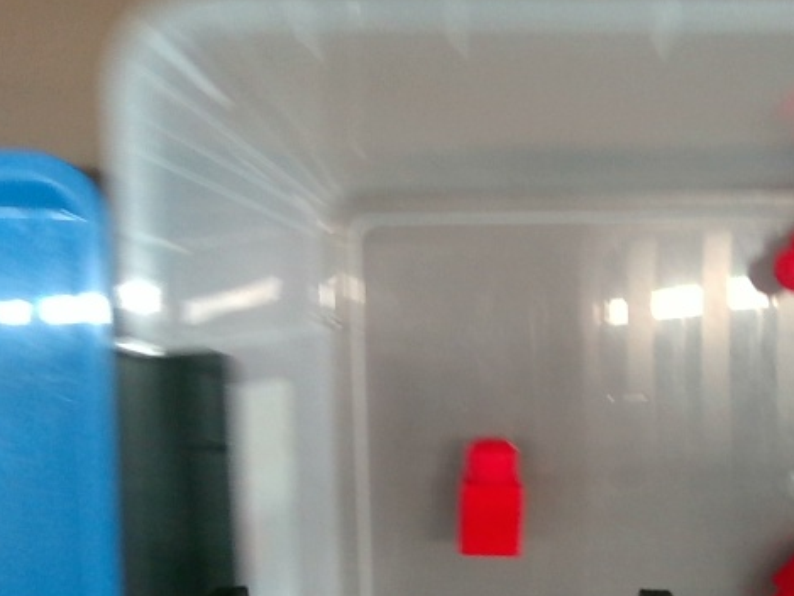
Tell me the width of the red block at (490, 496) in the real world.
(1) 3 centimetres (2) 8 centimetres (3) 5 centimetres (4) 2 centimetres
Answer:
1
Give the true size of the red block at (490, 496) along its longest axis.
(1) 12 centimetres (2) 22 centimetres (3) 6 centimetres (4) 42 centimetres
Answer:
3
Please estimate how far the blue tray at (12, 441) lies from the red block at (490, 496).
(1) 27 centimetres (2) 15 centimetres
Answer:
1
From where this photo was taken, how far away is the red block at (490, 496)?
(1) 123 centimetres (2) 33 centimetres (3) 64 centimetres (4) 236 centimetres
Answer:
2
